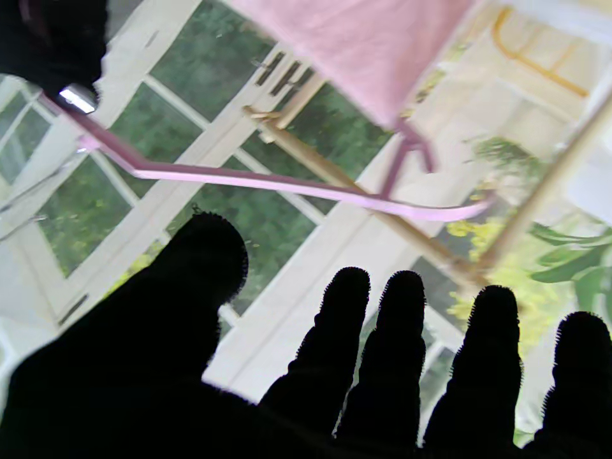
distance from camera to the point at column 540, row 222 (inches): 15.9
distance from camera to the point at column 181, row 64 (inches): 27.0
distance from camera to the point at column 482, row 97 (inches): 18.3
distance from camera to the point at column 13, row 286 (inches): 27.0
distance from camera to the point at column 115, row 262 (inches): 24.5
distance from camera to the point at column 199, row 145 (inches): 24.7
